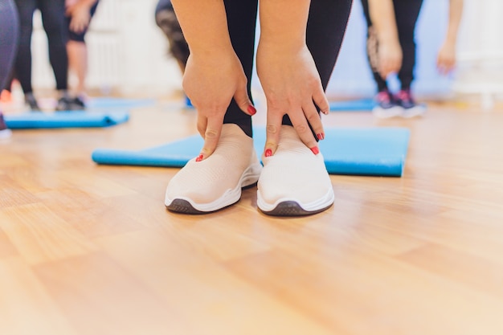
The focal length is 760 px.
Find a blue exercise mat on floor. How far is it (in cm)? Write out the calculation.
Pixel: (333, 149)
Edges: (94, 154), (407, 147)
Size in the image = √((407 − 94)² + (154 − 147)²) = 313 px
True size ≈ 62.0 cm
Depth = focal length × true size ÷ size in the image = 760 × 62.0 ÷ 313 = 150.5 cm
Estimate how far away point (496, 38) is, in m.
3.179
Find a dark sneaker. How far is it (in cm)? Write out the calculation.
Pixel: (70, 104)
Edges: (57, 104), (84, 104)
Size in the image = 84 − 57 = 27 px
True size ≈ 10.2 cm
Depth = focal length × true size ÷ size in the image = 760 × 10.2 ÷ 27 = 287.1 cm
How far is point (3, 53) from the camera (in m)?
1.964
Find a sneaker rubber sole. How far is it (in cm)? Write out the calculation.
Pixel: (296, 206)
Edges: (259, 208), (333, 203)
Size in the image = √((333 − 259)² + (208 − 203)²) = 74 px
True size ≈ 10.5 cm
Depth = focal length × true size ÷ size in the image = 760 × 10.5 ÷ 74 = 107.8 cm
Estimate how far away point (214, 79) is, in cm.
112.4
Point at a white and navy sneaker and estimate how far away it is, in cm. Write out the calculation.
Pixel: (294, 179)
Edges: (288, 125), (298, 215)
Size in the image = √((298 − 288)² + (215 − 125)²) = 91 px
True size ≈ 13.3 cm
Depth = focal length × true size ÷ size in the image = 760 × 13.3 ÷ 91 = 111.1 cm
